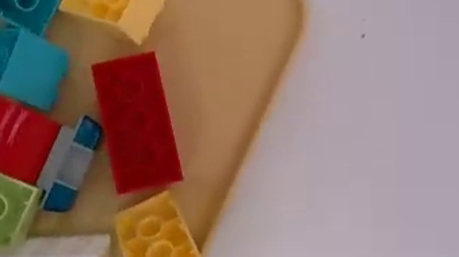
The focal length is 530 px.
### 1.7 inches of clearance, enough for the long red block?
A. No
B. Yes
B.

